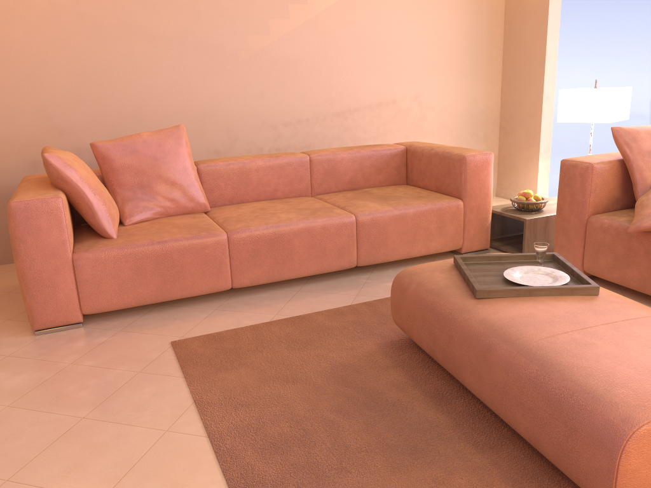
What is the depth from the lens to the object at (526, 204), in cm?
368.5
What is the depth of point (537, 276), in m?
2.156
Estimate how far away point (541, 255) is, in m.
2.295
